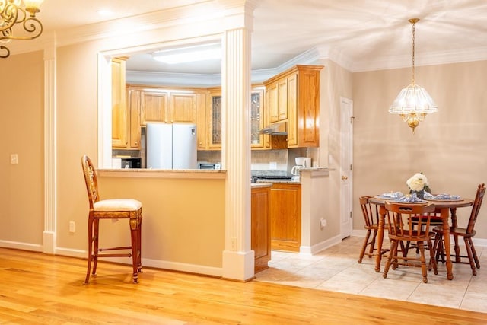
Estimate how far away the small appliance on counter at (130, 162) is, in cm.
754.9
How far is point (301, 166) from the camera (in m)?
6.293
